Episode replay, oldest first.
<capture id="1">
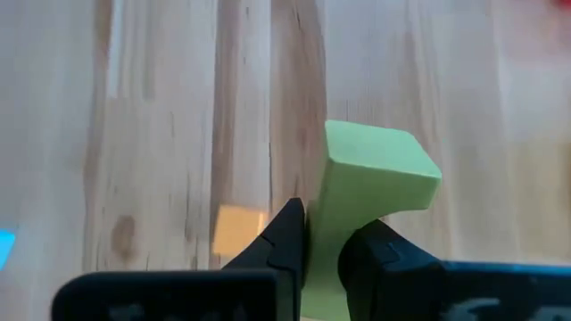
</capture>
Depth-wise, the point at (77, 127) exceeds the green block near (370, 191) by 147mm.
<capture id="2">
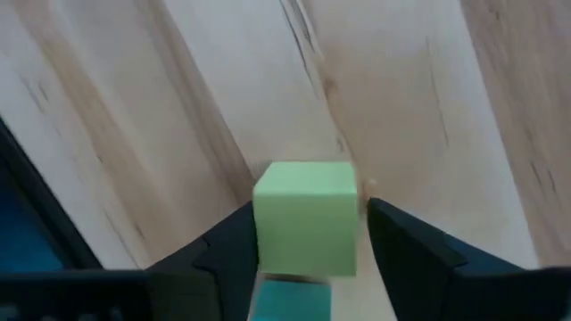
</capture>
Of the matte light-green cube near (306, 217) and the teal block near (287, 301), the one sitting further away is the teal block.
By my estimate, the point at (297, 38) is 100mm from the camera.
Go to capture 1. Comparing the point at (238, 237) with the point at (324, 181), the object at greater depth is the point at (238, 237).
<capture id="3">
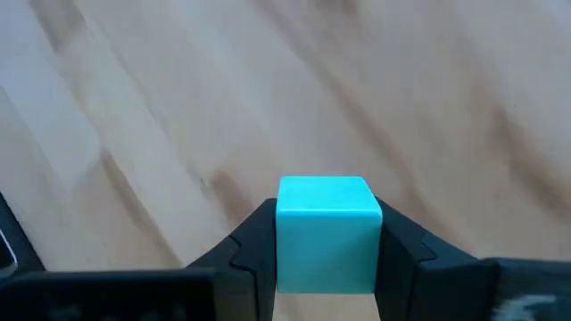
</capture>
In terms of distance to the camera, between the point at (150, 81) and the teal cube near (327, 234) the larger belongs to the point at (150, 81).
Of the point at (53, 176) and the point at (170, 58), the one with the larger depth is the point at (53, 176).
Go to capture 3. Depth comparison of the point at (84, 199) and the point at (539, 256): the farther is the point at (84, 199).
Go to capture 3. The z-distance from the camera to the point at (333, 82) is 139mm.
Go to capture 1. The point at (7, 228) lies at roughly 214mm from the camera.
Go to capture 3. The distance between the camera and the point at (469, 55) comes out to 123mm.
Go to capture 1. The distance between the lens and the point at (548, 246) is 207mm.
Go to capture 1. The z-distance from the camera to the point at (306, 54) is 227mm.
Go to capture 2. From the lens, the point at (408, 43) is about 95mm away.
